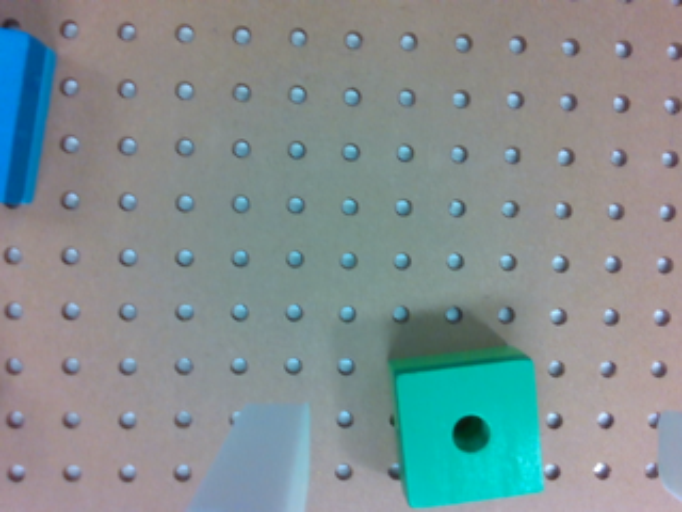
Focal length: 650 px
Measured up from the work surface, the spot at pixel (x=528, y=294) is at 0.0 cm.
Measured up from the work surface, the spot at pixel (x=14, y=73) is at 3.1 cm.
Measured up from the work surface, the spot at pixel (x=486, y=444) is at 3.0 cm.
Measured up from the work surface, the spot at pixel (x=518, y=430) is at 3.1 cm.
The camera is 30.5 cm above the work surface.
